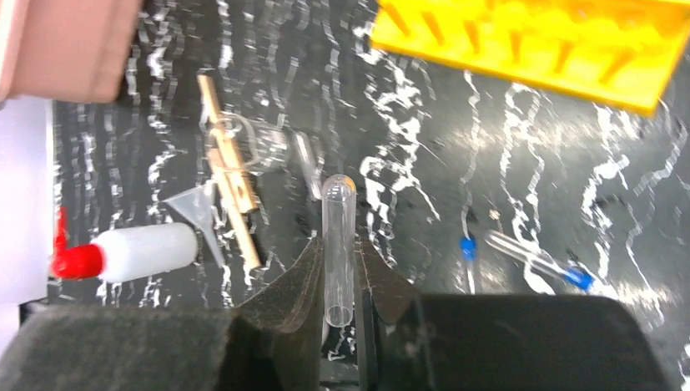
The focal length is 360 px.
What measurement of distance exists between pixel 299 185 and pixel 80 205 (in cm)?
41.8

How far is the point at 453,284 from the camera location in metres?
0.330

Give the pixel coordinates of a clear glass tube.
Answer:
(338,219)

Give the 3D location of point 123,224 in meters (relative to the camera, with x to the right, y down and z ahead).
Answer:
(-0.327, 0.043, 0.531)

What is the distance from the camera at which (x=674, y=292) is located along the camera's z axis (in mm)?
262

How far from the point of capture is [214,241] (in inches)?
17.85

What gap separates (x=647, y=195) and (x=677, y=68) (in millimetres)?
93

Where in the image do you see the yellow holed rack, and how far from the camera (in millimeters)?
[533,43], 286 millimeters

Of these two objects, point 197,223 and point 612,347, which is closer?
point 612,347

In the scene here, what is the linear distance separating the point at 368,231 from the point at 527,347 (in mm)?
334

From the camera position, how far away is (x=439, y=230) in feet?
1.097

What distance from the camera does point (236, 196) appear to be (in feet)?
1.390

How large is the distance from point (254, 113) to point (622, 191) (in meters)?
0.362

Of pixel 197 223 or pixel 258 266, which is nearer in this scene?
pixel 258 266

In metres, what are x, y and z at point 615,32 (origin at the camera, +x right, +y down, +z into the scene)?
(0.196, -0.118, 0.260)

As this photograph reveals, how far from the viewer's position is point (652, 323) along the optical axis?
10.49 inches

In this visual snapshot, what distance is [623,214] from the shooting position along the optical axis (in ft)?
0.898

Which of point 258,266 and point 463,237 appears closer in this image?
point 463,237

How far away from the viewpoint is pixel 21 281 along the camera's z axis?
0.650 m
